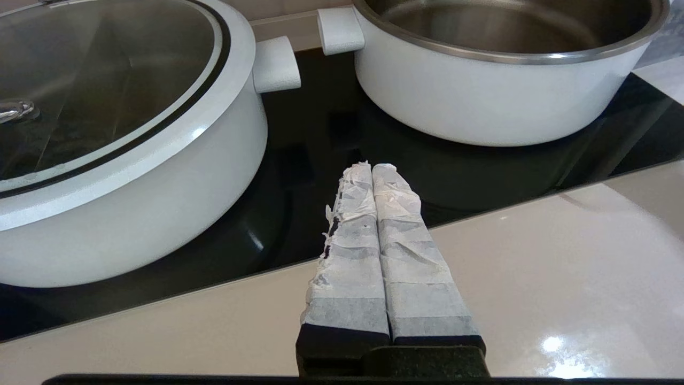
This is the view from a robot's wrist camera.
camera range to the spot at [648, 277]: 283 mm
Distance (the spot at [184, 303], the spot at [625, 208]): 407 mm
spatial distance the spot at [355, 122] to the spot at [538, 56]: 198 mm
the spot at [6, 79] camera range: 323 mm
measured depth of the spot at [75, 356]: 259 mm
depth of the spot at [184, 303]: 283 mm
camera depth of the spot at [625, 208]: 326 mm
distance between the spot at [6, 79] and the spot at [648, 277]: 596 mm
